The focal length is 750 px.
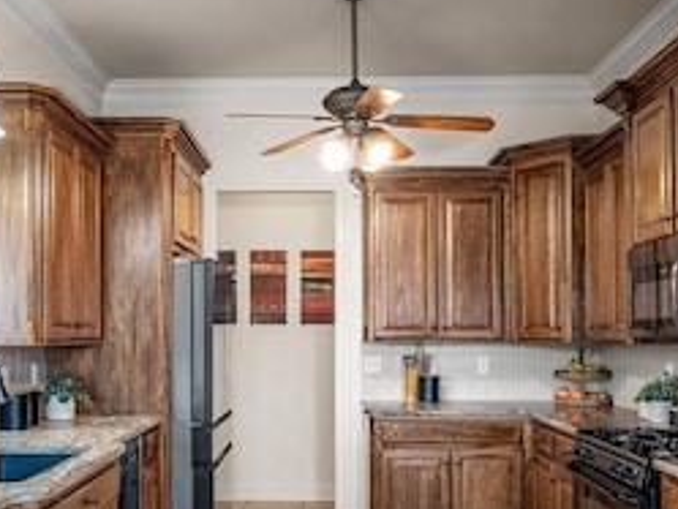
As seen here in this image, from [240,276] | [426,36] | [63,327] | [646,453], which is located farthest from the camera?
[240,276]

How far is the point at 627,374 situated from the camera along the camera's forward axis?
4.56 metres

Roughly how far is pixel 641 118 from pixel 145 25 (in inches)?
98.8

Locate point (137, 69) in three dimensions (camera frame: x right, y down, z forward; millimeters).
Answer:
(-1250, -1118, 4703)

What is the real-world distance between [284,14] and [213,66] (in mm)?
884

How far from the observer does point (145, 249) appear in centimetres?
401

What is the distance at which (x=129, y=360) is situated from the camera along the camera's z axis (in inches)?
155

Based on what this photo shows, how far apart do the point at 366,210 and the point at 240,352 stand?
6.41 feet

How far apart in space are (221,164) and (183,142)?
2.36 ft

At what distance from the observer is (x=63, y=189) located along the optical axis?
3.43 m

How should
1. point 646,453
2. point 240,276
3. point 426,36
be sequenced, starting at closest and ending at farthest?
point 646,453 < point 426,36 < point 240,276

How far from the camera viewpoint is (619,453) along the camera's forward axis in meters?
2.84

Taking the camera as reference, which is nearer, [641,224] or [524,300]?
[641,224]

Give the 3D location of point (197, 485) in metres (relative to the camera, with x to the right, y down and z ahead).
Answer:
(-0.77, 1.26, 3.94)

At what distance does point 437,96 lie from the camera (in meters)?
5.05

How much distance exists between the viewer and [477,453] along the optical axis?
14.2 ft

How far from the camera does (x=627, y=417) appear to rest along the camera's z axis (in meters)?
4.12

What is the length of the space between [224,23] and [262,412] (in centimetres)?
320

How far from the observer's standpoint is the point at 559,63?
4.78 m

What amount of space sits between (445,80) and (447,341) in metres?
1.69

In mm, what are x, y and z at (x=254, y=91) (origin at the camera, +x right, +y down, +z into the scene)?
(-558, -1033, 4958)

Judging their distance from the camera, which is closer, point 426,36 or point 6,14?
point 6,14

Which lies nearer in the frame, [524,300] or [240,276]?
[524,300]
